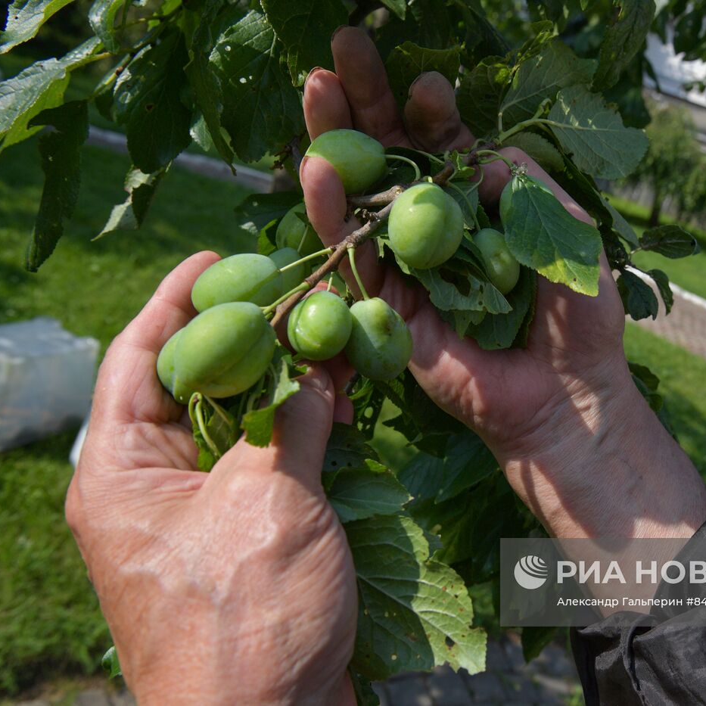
how wide would u say the green plum at pixel (219, 352) is
Measure in m. Number only. 0.028
How much distance separates the camera from the cluster of green plums at pixel (319, 315)? Measure in m. Number only. 0.340
